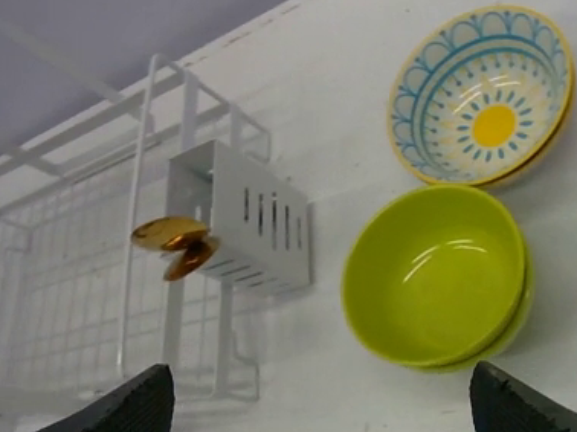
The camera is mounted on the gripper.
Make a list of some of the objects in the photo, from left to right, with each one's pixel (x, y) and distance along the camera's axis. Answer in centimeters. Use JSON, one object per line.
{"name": "white utensil holder", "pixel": [260, 220], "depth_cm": 44.6}
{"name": "green bowl", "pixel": [437, 275], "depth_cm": 40.1}
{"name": "patterned bowl", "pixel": [480, 98], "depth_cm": 42.8}

